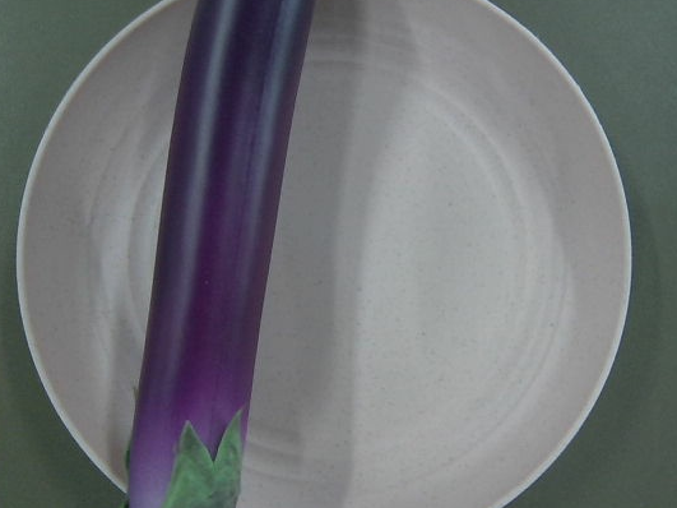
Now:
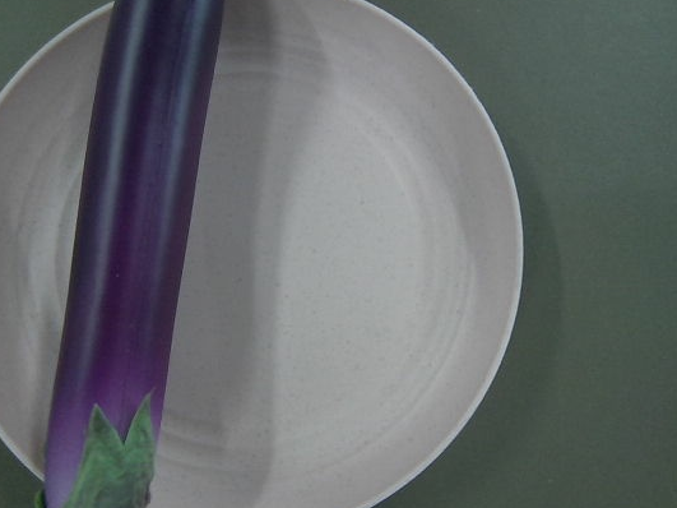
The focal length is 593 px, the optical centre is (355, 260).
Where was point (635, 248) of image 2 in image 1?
out of view
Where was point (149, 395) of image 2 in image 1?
[239, 412]
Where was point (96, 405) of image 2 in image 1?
[187, 422]
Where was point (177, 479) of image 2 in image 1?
[254, 489]
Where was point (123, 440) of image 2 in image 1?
[213, 458]
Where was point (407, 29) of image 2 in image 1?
[510, 18]
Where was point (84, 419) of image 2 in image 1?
[174, 435]
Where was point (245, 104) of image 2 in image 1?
[327, 94]
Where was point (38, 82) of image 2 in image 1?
[116, 68]
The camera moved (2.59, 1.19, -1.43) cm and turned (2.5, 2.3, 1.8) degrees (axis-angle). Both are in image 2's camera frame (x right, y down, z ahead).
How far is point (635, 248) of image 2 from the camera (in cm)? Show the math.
In image 1: out of view, so can't triangulate
Estimated depth ≈ 27.2 cm
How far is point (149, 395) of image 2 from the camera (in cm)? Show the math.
In image 1: (239, 412)
Lens distortion: small
Corrected for the turn = (239, 412) rotated by (-2.5, -2.3, -1.8) degrees = (218, 445)
Parallax in x = 218 - 149 = 69 px
Pixels from centre = 218 - 355 = -137 px
Depth = (focal length * move right - pixels from centre * move ahead) / parallax = (593 * 2.59 - (-137) * (-1.43)) / 69 = (1535.87 - 195.91) / 69 = 1339.96 / 69 = 19.4 cm
